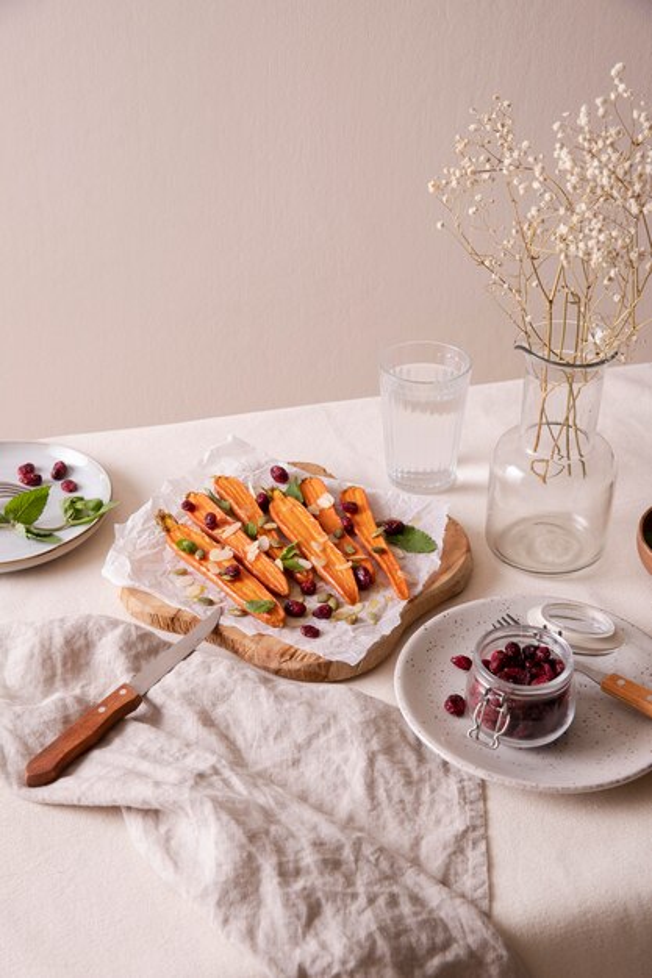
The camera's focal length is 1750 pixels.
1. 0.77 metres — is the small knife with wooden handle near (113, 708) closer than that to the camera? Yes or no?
No.
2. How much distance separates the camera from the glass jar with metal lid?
Looks like 1.24 metres.
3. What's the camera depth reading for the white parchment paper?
Maybe 1.55 metres.
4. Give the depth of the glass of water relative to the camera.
Estimated at 1.52 metres.
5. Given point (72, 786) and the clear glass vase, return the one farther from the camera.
The more distant is the clear glass vase.
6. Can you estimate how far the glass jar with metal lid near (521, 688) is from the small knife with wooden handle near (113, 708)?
It's about 0.30 metres.
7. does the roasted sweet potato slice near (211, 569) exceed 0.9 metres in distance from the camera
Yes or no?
Yes.
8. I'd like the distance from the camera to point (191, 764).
About 1.24 metres.
